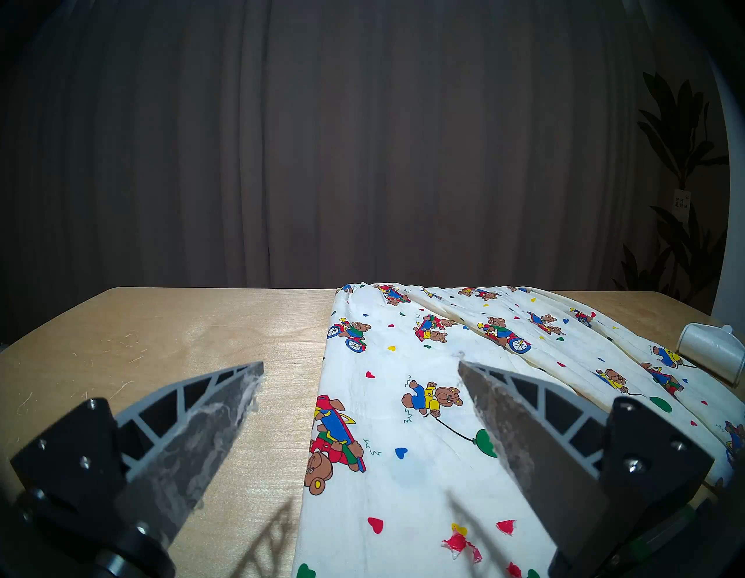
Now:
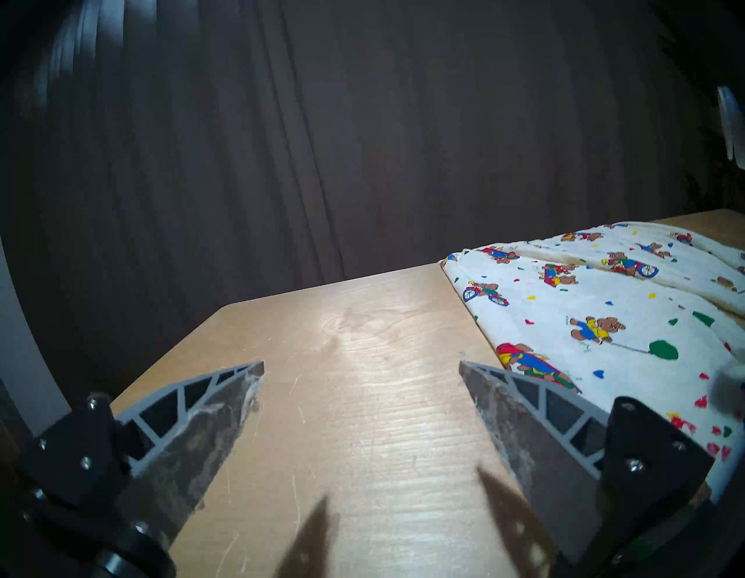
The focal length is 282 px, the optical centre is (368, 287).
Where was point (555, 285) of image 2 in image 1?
[423, 339]
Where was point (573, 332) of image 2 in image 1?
[405, 397]
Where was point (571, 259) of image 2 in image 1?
[453, 315]
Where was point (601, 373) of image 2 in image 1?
[403, 452]
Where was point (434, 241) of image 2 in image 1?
[365, 264]
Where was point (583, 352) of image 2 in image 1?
[401, 422]
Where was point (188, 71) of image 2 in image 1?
[165, 39]
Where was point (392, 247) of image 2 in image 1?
[323, 261]
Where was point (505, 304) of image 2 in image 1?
[360, 351]
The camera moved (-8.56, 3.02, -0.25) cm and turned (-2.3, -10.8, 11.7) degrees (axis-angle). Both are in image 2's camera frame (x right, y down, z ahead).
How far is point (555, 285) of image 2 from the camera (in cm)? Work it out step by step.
Match in image 1: (423, 339)
Lens distortion: too large to triangulate
Depth by eye: about 31.6 cm
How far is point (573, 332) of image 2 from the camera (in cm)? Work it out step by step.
Match in image 1: (405, 397)
Lens distortion: too large to triangulate
Depth by eye: about 22.4 cm
